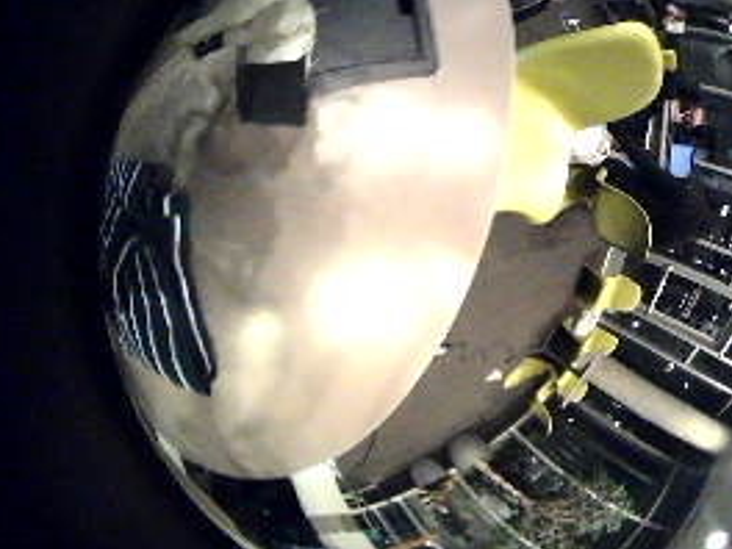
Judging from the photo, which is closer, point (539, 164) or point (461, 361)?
point (539, 164)

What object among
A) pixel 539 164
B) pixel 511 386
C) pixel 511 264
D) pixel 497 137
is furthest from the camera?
pixel 511 386

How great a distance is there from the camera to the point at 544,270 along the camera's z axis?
1324 mm

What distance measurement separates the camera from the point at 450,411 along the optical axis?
1.863 metres

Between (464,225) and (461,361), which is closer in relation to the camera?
(464,225)

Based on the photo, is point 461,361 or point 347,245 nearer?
point 347,245

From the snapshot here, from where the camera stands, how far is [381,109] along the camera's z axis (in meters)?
0.115

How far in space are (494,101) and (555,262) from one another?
6.470 ft

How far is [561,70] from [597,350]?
321.6cm

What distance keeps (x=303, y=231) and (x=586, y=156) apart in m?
1.371

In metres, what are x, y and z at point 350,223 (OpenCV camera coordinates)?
(-0.011, -0.034, 0.146)

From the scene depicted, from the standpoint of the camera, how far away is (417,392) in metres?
1.540

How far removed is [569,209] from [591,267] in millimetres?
1382

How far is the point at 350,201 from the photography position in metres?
0.140

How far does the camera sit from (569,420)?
8.078ft

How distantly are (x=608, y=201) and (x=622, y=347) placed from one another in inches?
220.36

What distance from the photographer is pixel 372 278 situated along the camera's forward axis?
16.7cm

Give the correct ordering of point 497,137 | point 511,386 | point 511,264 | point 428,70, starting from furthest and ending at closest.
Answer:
point 511,386
point 511,264
point 497,137
point 428,70

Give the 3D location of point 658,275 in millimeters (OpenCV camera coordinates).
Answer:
(5619, 346, 1306)

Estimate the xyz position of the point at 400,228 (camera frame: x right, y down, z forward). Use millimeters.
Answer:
(24, -34, 154)

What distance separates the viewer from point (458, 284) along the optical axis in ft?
0.623

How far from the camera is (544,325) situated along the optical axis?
173.6 cm

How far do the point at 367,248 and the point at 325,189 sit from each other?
0.049 m
